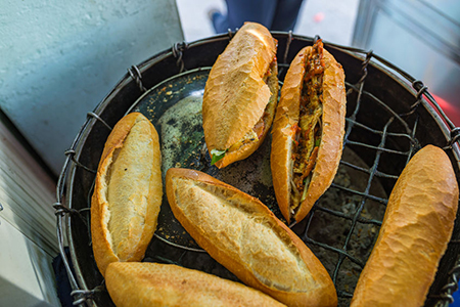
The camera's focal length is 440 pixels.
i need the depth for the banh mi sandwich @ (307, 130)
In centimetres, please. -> I'd say 47.0 cm.
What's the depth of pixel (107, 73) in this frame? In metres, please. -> Pixel (107, 73) sits about 0.613 m away.
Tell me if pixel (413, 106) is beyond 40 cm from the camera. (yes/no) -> Yes
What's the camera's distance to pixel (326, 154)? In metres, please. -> Maybe 0.441 m.
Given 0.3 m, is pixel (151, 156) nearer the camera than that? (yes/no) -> No
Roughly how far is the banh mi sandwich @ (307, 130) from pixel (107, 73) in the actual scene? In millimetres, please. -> Close to 305 mm.
